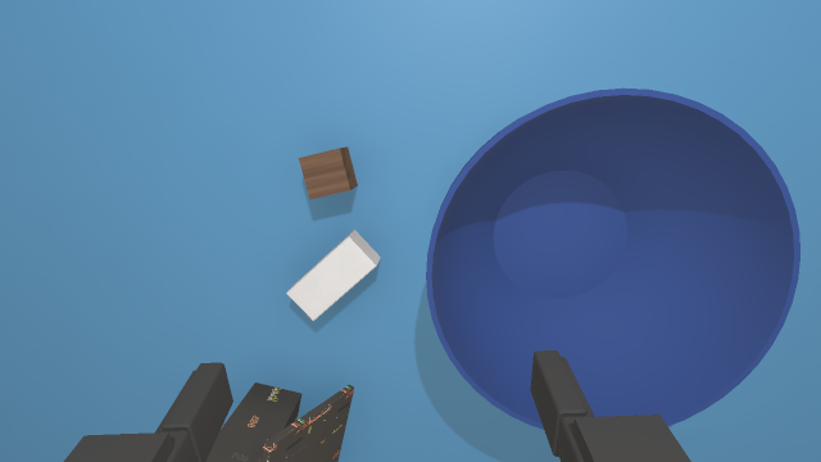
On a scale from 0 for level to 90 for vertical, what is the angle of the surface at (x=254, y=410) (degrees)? ~90 degrees
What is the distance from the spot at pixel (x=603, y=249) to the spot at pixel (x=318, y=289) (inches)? ~8 inches
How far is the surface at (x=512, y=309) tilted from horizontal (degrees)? ~53 degrees
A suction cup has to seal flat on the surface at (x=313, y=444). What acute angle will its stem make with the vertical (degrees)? ~65 degrees
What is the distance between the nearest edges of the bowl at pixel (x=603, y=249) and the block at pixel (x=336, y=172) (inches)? ~3 inches
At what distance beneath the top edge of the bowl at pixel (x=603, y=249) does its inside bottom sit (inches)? ~4 inches
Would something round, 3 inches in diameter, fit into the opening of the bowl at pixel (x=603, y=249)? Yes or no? yes
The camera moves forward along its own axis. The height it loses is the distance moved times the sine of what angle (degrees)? ~77 degrees
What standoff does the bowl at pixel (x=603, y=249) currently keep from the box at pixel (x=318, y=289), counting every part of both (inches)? ~2 inches
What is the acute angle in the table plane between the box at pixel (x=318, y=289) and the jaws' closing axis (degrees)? ~40 degrees
